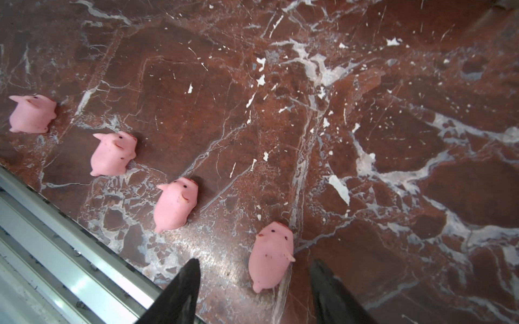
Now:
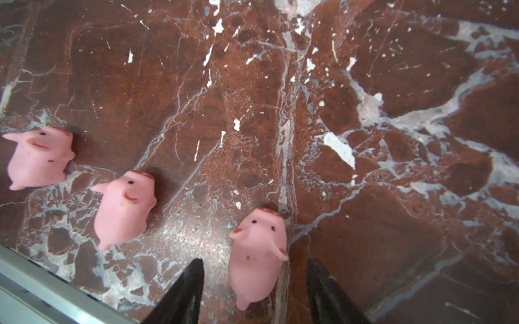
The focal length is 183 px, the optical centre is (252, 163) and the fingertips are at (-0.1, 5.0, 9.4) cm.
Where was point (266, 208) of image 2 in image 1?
[281, 223]
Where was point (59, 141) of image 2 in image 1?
[130, 144]
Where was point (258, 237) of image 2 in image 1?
[275, 242]
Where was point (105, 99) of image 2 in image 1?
[166, 117]
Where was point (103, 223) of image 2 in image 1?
[162, 213]
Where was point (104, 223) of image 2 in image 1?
[162, 213]
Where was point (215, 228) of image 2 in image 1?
[239, 231]
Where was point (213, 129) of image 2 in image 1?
[247, 156]
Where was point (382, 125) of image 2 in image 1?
[372, 177]
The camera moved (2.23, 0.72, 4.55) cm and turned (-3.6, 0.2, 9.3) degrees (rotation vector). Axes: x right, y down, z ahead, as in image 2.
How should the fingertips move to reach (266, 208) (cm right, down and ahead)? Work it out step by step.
Same point in image 1: (281, 223)
Lens distortion: small
With the camera's turn undone = (281, 223) rotated by (3.6, -0.2, -9.3) degrees = (288, 205)
Disparity in x = 288 - 266 = 22 px
Pixels from centre = 288 - 252 = 36 px
Depth = (focal length * move right - pixels from centre * move ahead) / disparity = (183 * 2.23 - 36 * 4.55) / 22 = (408.09 - 163.8) / 22 = 244.29 / 22 = 11.1 cm
Right of the camera = (x - centre x) * depth / focal length = (266 - 252) * 11.1 / 183 = 0.8 cm
Down from the camera = (y - centre y) * depth / focal length = (208 - 163) * 11.1 / 183 = 2.7 cm
From the fingertips = (right, down, depth) - fingertips = (0.8, 2.7, 11.1) - (-0.1, 5.0, 9.4) = (0.9, -2.3, 1.7) cm
Between the fingers? no
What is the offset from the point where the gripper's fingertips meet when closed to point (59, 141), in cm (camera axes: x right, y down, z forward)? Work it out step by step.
Same point in image 1: (130, 144)
Lens distortion: small
With the camera's turn undone = (130, 144) rotated by (3.6, -0.2, -9.3) degrees = (126, 153)
Disparity in x = 126 - 59 = 67 px
Pixels from centre = 126 - 252 = -126 px
Depth = (focal length * move right - pixels from centre * move ahead) / disparity = (183 * 2.23 - (-126) * 4.55) / 67 = (408.09 - (-573.3)) / 67 = 981.39 / 67 = 14.6 cm
Right of the camera = (x - centre x) * depth / focal length = (59 - 252) * 14.6 / 183 = -15.4 cm
Down from the camera = (y - centre y) * depth / focal length = (141 - 163) * 14.6 / 183 = -1.8 cm
From the fingertips = (right, down, depth) - fingertips = (-15.4, -1.8, 14.6) - (-0.1, 5.0, 9.4) = (-15.3, -6.8, 5.2) cm
Between the fingers? no
